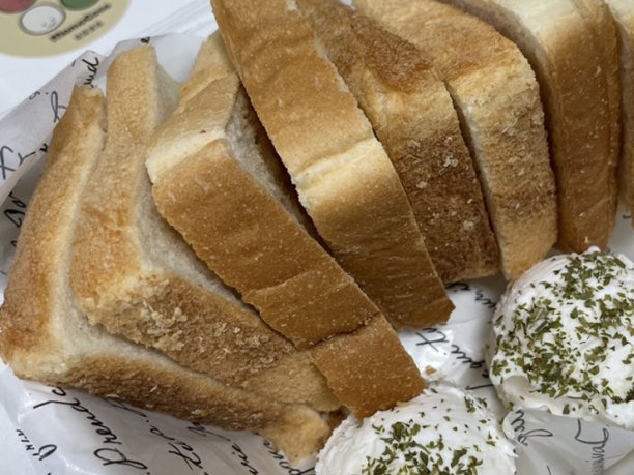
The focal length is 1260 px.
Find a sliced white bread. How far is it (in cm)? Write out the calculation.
Pixel: (270, 239)
Opposite edges: (183, 84), (385, 407)
Apparent size = √((385 - 183)² + (407 - 84)²) = 381 px
Physical size ≈ 9.0 cm
Depth = focal length · physical size / apparent size = 1260 · 9.0 / 381 = 29.8 cm
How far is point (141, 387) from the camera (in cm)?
30.0
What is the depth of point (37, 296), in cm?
29.2
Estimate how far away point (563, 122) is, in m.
0.31
